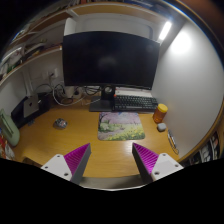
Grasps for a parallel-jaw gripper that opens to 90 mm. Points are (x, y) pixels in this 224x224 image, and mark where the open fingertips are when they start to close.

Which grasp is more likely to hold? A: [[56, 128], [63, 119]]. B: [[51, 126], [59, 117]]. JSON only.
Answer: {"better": "A", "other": "misses"}

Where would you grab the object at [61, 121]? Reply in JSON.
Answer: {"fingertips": [[57, 129], [64, 119]]}

